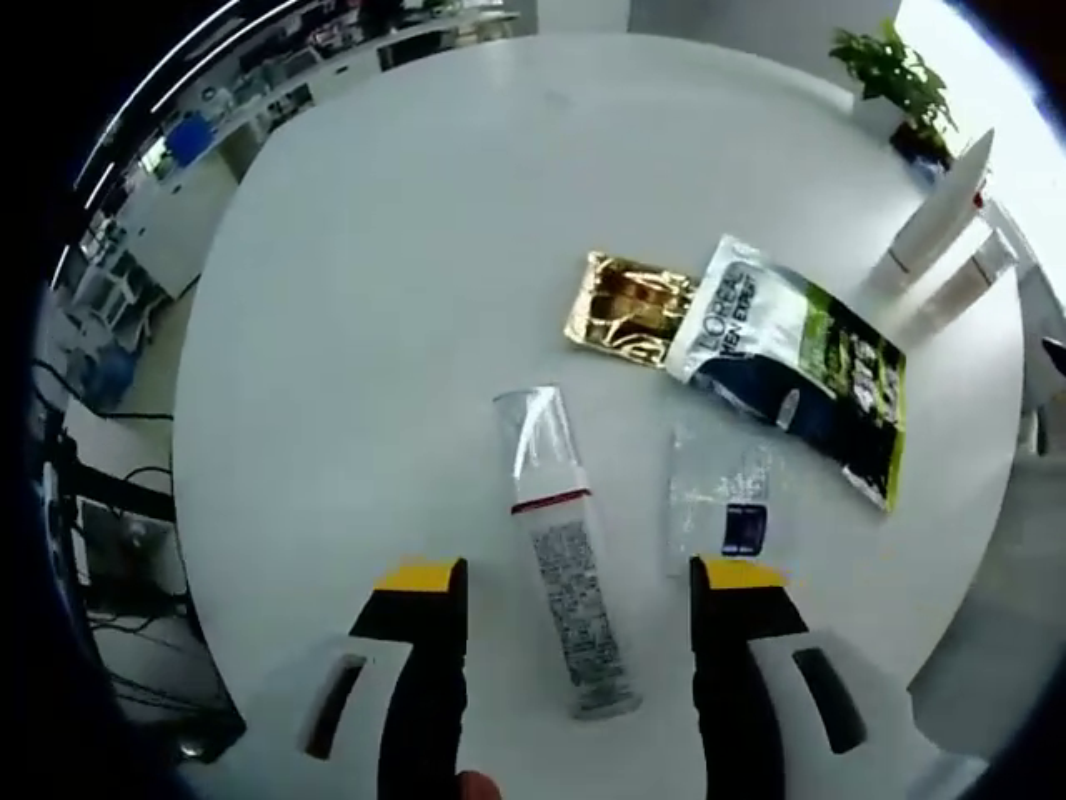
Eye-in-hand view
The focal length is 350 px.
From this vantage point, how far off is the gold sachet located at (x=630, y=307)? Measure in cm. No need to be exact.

roughly 17 centimetres

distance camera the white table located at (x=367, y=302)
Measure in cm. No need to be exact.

roughly 17 centimetres

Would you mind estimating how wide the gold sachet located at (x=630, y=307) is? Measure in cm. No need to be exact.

roughly 5 centimetres

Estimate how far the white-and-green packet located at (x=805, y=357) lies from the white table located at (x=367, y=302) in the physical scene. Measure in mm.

roughly 243 millimetres

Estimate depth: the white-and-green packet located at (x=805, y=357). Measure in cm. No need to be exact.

roughly 16 centimetres

